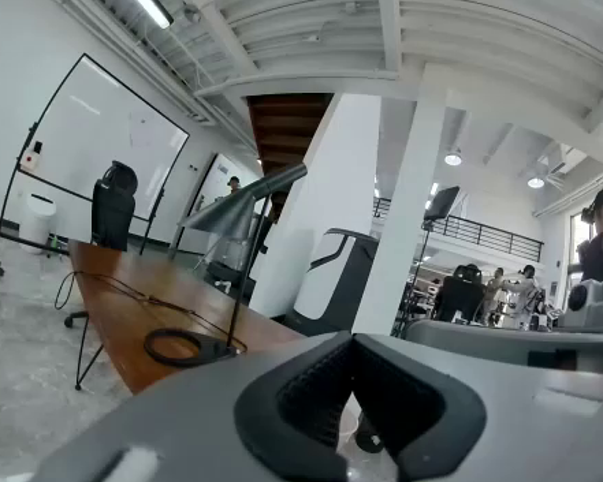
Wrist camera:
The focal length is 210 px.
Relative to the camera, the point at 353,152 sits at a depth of 2.6 metres.
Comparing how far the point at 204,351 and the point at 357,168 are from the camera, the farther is the point at 357,168.
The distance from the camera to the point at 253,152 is 4.1 metres.
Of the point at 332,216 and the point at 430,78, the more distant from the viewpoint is the point at 332,216.
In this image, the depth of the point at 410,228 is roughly 1.1 metres.
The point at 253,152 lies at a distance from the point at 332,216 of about 2.6 metres.
